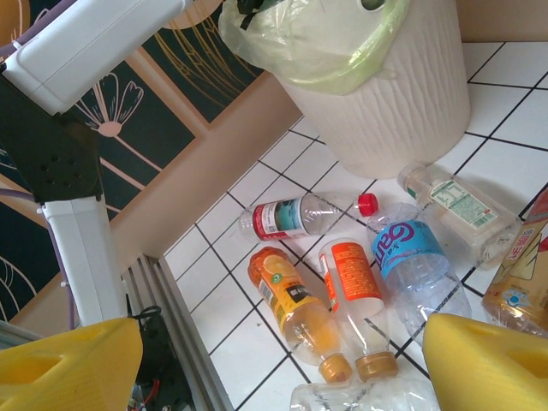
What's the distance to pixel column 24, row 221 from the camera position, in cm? ~66 centimetres
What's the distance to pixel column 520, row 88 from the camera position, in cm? ~48 centimetres
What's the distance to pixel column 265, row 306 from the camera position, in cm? ~50 centimetres
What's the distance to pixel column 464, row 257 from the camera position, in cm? ~38 centimetres
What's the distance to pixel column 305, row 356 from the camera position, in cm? ~39 centimetres
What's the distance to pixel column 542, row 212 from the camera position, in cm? ~31 centimetres
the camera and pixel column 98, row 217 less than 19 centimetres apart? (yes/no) no
